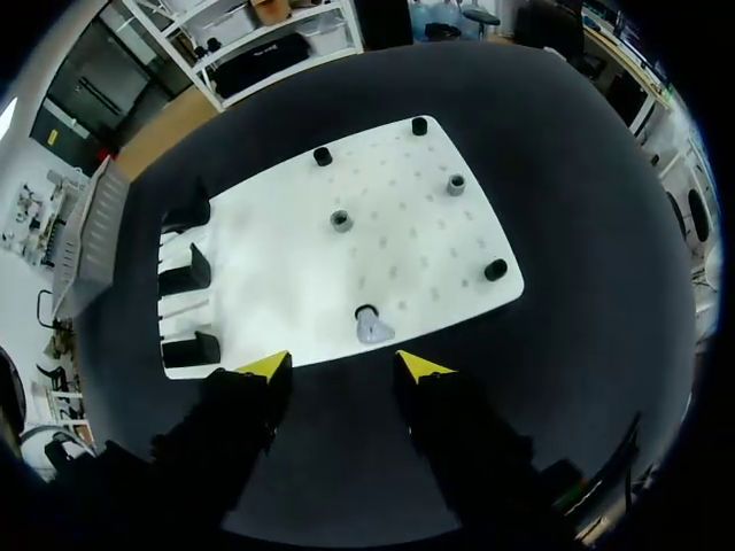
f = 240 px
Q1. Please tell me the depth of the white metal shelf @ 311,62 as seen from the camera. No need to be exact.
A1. around 127 cm

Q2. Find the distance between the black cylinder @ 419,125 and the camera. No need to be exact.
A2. around 16 cm

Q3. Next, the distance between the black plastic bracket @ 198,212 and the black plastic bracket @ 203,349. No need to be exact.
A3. around 12 cm

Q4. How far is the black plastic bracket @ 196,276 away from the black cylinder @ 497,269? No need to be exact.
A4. around 20 cm

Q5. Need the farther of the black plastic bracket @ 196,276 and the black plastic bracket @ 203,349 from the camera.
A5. the black plastic bracket @ 196,276

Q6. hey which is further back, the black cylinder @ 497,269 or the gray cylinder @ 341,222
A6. the gray cylinder

